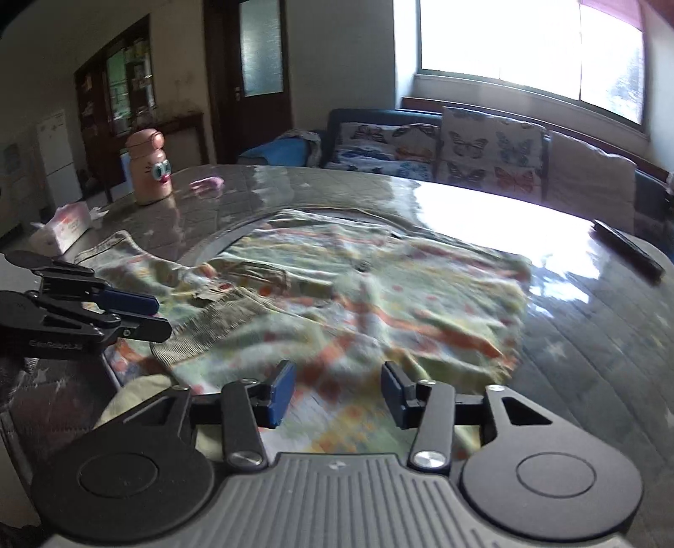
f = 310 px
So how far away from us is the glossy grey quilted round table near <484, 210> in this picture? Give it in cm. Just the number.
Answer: 44.9
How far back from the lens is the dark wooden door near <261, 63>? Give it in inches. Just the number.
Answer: 84.4
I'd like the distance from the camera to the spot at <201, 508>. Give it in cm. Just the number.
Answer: 4.1
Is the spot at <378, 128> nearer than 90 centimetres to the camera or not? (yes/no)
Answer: no
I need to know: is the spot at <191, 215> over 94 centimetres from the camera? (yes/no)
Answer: no
